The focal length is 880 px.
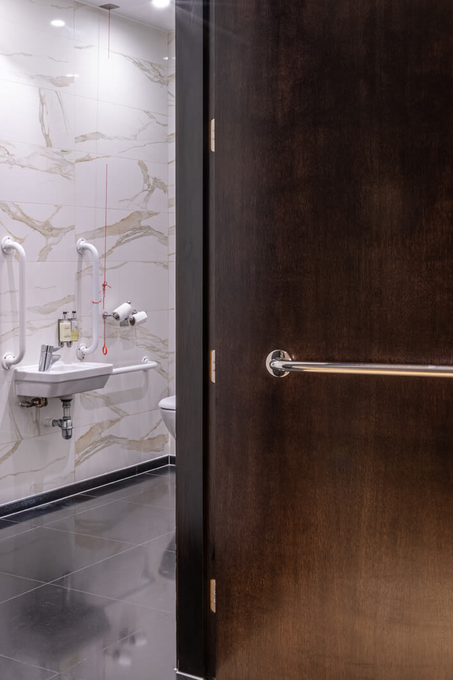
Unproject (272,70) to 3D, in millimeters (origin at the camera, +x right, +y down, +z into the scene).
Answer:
(124, -724, 2290)

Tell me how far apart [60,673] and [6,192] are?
2.52 m

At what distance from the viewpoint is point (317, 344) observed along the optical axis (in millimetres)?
2301

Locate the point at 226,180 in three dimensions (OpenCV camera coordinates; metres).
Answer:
(0.00, -0.44, 2.39)

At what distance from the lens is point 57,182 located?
15.6 feet

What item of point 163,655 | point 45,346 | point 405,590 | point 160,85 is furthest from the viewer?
point 160,85

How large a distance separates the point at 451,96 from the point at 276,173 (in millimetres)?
500

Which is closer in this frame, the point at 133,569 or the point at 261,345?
the point at 261,345

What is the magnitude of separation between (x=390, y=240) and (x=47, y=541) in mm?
2496

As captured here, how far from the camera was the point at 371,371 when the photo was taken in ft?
7.27

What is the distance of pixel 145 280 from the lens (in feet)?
17.8

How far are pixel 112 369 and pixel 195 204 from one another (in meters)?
2.39

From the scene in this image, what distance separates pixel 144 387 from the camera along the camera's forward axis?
18.0ft

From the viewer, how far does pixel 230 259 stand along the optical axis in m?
2.41

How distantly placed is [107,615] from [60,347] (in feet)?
6.41

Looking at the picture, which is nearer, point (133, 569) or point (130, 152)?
point (133, 569)

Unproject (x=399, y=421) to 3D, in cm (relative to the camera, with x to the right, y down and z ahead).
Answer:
(44, 20, 222)

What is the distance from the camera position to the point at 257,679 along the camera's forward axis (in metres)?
2.48

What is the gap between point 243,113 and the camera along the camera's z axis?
2.35 metres

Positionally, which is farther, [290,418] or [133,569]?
[133,569]

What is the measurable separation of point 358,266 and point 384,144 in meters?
0.32

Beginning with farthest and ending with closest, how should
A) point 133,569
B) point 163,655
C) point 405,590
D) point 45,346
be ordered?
point 45,346
point 133,569
point 163,655
point 405,590

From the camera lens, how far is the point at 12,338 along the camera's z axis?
4541 millimetres
